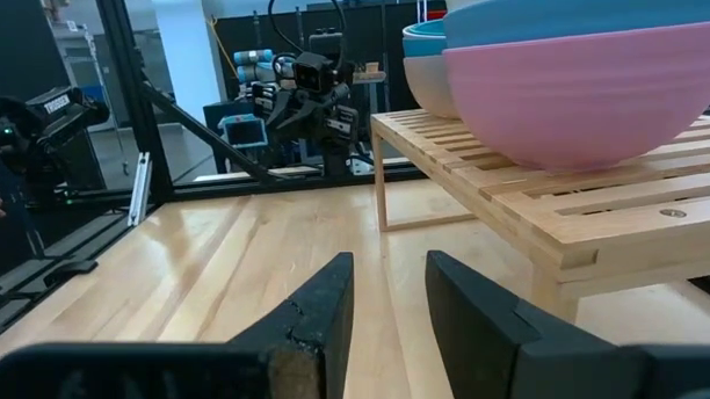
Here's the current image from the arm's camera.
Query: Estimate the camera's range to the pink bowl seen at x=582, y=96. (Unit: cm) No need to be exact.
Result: 19 centimeters
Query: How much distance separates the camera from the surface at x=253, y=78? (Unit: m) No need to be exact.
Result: 2.68 meters
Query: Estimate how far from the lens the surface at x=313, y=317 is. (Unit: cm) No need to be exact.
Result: 7 centimeters
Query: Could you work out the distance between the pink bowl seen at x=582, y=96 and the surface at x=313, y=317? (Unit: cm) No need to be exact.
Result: 19 centimeters
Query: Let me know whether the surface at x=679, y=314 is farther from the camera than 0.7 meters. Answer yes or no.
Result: No
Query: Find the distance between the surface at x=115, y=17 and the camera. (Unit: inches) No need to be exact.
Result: 25 inches
